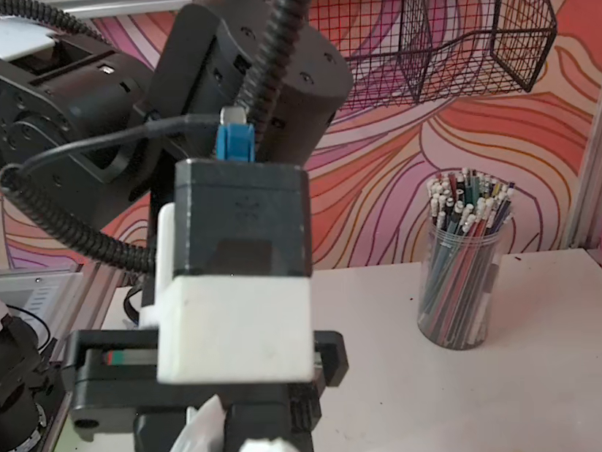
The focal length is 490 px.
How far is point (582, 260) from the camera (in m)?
0.71
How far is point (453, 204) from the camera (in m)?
0.52
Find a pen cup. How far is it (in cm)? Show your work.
Pixel: (458, 265)
Opposite edges: (422, 281), (491, 291)
Span in the image = √((491 − 422)² + (291 − 281)²) = 70 px
True span ≈ 7.6 cm
Distance = focal length × true span ÷ span in the image = 490 × 7.6 ÷ 70 = 53.2 cm
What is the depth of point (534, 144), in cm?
71.0
